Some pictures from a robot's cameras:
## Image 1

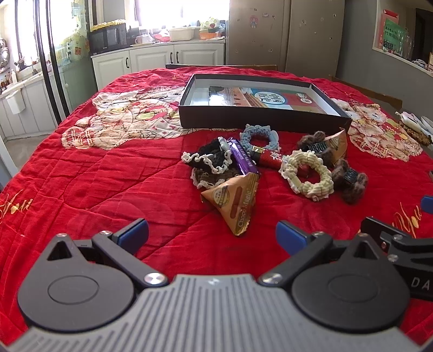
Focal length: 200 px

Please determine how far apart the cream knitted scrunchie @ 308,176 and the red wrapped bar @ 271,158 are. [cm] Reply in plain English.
Straight line: 5.6 cm.
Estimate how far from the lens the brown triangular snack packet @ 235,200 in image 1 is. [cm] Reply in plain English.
That's 18.3 cm.
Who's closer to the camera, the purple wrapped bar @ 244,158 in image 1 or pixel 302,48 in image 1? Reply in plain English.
The purple wrapped bar @ 244,158 in image 1, I think.
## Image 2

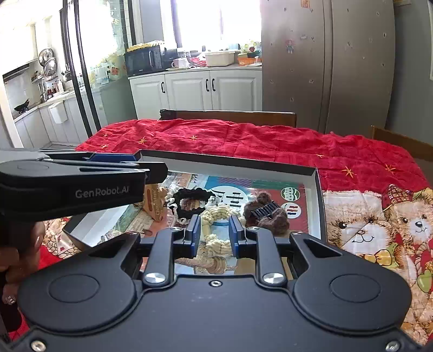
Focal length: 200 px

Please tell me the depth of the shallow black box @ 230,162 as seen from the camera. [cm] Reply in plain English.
Around 32.3 cm.
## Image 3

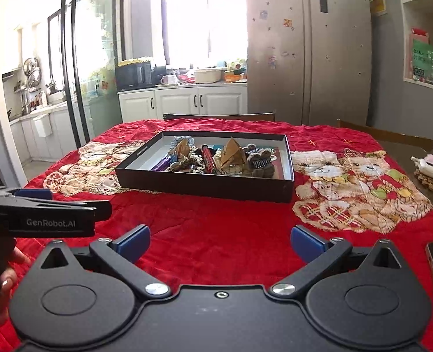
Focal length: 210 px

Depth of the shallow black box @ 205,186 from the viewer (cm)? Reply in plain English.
Maybe 34.6 cm.
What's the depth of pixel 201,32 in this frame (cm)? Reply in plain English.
It's roughly 196.8 cm from the lens.
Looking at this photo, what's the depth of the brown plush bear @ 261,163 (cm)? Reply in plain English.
It's about 37.8 cm away.
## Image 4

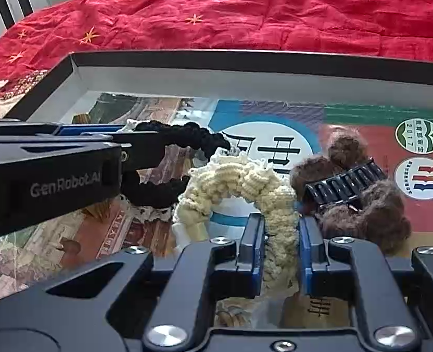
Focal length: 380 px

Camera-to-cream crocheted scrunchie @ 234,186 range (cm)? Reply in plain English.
It's 14.5 cm away.
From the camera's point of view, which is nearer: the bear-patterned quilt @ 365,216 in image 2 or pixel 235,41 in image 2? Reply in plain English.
The bear-patterned quilt @ 365,216 in image 2 is closer to the camera.
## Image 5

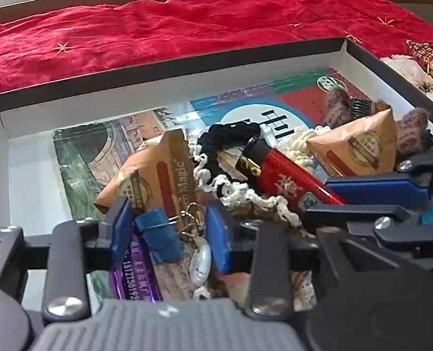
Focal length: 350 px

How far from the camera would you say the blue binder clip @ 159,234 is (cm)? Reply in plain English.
17.0 cm, roughly.
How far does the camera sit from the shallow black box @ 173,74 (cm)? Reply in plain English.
Maybe 25.2 cm.
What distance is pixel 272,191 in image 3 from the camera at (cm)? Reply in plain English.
Approximately 32.3 cm.
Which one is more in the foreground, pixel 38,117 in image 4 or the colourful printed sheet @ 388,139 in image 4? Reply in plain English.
The colourful printed sheet @ 388,139 in image 4 is closest.
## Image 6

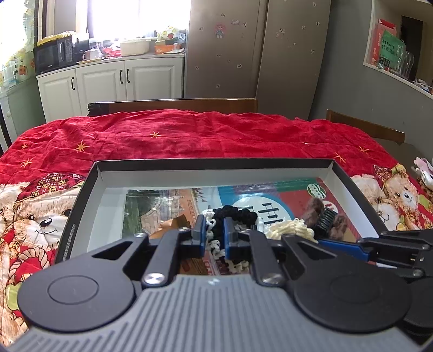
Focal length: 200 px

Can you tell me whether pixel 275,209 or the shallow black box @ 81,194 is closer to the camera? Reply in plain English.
The shallow black box @ 81,194 is closer to the camera.
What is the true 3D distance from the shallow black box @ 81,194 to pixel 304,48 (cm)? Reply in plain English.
It's about 139.9 cm.
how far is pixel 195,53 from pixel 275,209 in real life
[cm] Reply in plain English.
108.5 cm
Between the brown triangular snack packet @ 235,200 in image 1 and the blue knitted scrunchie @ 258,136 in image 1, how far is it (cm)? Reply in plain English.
They're about 15.4 cm apart.
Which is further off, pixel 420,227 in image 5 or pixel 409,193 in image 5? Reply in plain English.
That would be pixel 409,193 in image 5.
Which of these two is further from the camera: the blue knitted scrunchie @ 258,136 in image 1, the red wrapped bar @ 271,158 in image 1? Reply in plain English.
The blue knitted scrunchie is more distant.
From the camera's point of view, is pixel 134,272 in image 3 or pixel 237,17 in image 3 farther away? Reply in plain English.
That's pixel 237,17 in image 3.
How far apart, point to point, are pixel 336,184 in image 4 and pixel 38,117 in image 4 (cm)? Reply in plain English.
Just about 23.8 cm.
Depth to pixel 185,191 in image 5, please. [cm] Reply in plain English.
Around 17.6 cm.
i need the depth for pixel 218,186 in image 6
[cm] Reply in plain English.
That's 23.7 cm.
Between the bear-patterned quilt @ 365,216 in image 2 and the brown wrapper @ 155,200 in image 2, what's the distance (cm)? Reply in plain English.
Straight line: 30.7 cm.
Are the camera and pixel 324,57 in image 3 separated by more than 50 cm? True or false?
True.
